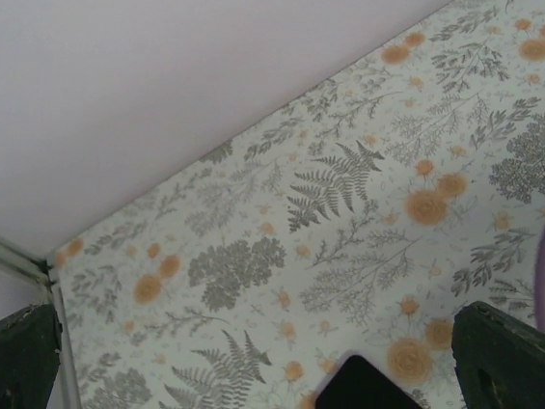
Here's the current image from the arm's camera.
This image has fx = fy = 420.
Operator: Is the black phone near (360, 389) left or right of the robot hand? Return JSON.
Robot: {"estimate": "right"}
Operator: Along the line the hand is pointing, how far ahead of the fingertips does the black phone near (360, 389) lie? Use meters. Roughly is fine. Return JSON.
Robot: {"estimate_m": 0.21}
